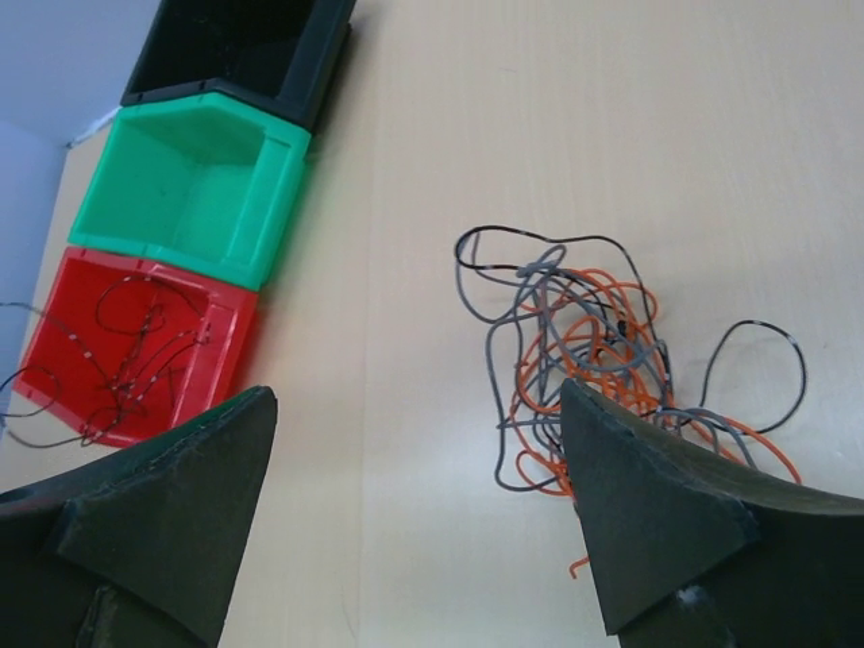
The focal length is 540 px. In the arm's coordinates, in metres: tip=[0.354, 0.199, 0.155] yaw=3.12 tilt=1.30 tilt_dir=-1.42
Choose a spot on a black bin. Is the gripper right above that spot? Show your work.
Black bin: at (262, 53)
Going straight down, the gripper lands at: (571, 453)
Error right in the image ~ -0.235 m
Error up in the image ~ 0.371 m
Image right, in the arm's axes = (cos(yaw), sin(yaw)) = (cos(3.12), sin(3.12)) = (-1.000, 0.022)
Image up, in the arm's axes = (-sin(yaw), cos(yaw)) = (-0.022, -1.000)
Move = error right * image right + error up * image up = -0.235 * (-1.000, 0.022) + 0.371 * (-0.022, -1.000) = (0.227, -0.376) m
Goal = tip + move = (0.354, 0.199) + (0.227, -0.376) = (0.581, -0.177) m
Length of the move = sqrt(0.227**2 + (-0.376)**2) = 0.439 m
Lined up (within 0.02 m)? 0.439 >= 0.02, so no
